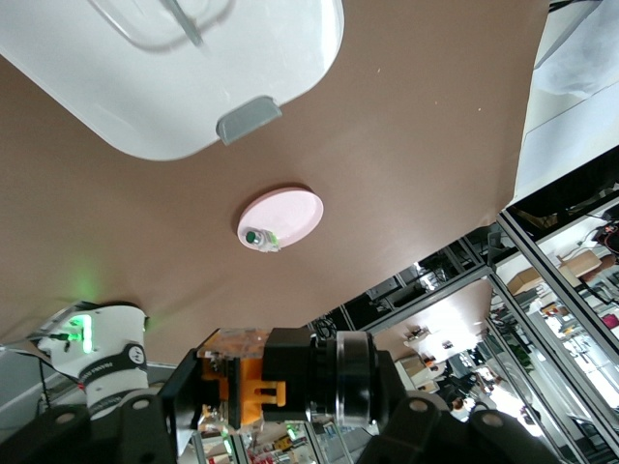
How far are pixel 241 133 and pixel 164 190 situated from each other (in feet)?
0.95

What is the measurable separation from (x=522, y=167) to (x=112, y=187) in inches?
40.17

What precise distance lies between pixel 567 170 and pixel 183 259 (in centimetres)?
118.8

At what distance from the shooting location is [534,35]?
2.081 feet

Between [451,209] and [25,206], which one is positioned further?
[451,209]

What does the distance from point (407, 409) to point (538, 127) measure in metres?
1.00

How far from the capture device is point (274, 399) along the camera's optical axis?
0.13m

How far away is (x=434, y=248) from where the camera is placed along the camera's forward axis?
4.144 feet

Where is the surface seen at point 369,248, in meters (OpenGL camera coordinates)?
(0.163, -0.036, -1.065)

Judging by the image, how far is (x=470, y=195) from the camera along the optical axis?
3.406 feet

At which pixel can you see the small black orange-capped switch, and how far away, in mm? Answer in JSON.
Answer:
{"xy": [291, 377], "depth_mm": 132}

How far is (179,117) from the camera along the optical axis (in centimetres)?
32.8

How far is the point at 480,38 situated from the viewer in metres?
0.59

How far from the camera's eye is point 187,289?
861 millimetres

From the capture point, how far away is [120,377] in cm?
72.8

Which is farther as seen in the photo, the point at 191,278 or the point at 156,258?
the point at 191,278

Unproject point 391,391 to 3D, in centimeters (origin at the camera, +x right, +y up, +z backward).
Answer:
(2.6, -5.1, -12.3)

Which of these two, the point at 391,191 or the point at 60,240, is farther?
the point at 391,191
